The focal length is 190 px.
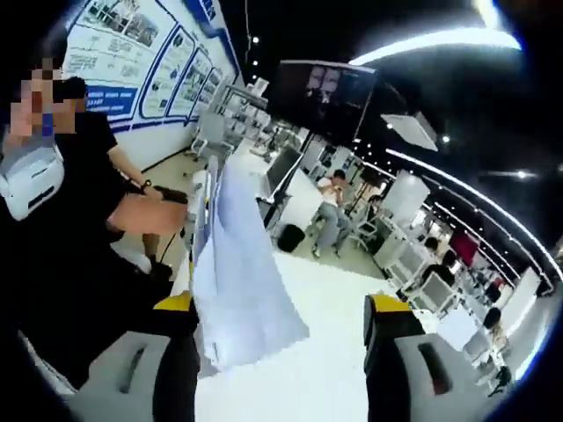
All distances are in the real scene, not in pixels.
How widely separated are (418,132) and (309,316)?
322.7 centimetres

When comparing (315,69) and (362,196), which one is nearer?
(315,69)

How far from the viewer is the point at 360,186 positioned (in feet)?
15.278

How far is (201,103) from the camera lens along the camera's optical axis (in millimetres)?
3028

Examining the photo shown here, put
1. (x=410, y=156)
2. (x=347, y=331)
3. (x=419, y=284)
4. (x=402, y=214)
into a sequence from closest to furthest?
1. (x=347, y=331)
2. (x=419, y=284)
3. (x=410, y=156)
4. (x=402, y=214)

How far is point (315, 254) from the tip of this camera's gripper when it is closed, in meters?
2.427

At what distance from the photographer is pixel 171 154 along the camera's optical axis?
288.3cm

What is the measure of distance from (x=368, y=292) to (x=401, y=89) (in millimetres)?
2849

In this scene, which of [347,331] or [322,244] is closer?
[347,331]

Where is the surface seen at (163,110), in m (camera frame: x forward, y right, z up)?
(1.758, -1.534, 1.344)

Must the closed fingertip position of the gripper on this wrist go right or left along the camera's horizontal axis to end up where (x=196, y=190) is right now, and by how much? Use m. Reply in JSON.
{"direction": "left", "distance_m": 0.154}

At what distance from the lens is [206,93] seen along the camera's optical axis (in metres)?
2.983

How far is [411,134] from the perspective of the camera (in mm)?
2506

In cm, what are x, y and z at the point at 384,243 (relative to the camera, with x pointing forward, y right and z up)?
(324.1, 203.8, -59.1)

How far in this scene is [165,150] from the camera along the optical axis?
2552 mm

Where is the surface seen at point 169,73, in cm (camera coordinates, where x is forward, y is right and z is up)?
(135.0, -127.8, 160.2)

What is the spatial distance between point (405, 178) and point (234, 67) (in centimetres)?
573.6

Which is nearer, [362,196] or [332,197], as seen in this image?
[332,197]

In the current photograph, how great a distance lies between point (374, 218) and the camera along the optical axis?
11.515ft

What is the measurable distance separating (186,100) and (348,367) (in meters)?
3.496

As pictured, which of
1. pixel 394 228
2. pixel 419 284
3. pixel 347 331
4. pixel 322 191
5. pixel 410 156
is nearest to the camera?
pixel 347 331

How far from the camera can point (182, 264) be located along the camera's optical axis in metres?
0.474

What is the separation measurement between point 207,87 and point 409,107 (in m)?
3.674

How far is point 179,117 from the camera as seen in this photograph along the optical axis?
2411mm

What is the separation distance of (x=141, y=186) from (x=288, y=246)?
171.3 centimetres

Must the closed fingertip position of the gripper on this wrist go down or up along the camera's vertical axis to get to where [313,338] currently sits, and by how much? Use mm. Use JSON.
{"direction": "down", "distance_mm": 314}

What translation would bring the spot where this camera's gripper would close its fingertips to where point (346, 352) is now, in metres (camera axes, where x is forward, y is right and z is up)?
(0.314, 0.192, -0.382)
